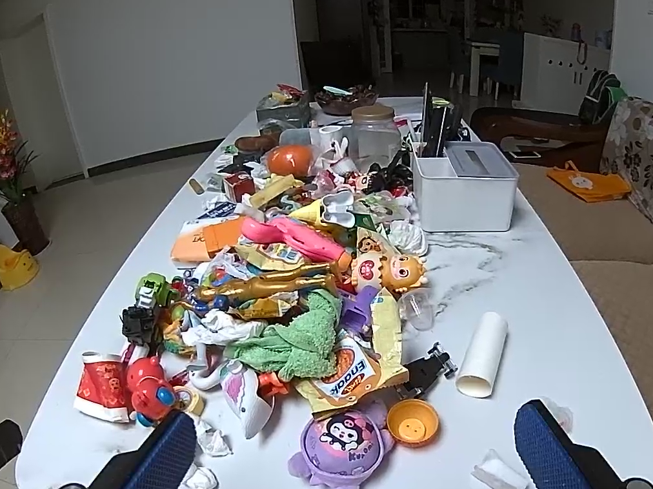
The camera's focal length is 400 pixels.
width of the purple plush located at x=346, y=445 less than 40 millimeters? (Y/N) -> N
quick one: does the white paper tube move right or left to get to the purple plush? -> Left
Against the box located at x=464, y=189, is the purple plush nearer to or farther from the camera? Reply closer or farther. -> Closer
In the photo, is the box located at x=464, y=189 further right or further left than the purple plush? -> Right
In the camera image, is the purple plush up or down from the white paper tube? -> Down
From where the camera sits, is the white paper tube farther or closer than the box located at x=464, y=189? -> Closer
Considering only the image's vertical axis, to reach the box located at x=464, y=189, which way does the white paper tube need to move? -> Up
